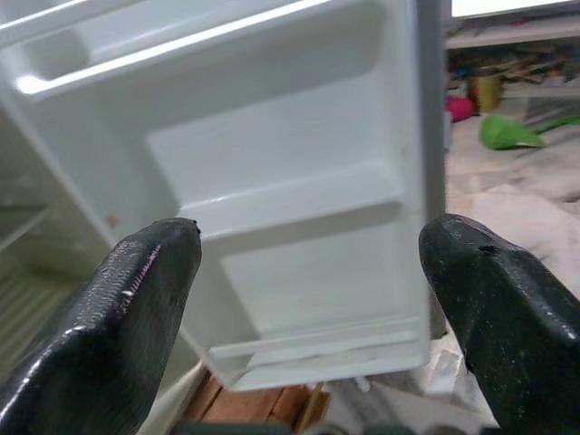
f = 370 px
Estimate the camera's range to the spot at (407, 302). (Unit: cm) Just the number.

57.0

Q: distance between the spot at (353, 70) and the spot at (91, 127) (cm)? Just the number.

28.9

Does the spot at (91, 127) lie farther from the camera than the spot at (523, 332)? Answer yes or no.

Yes

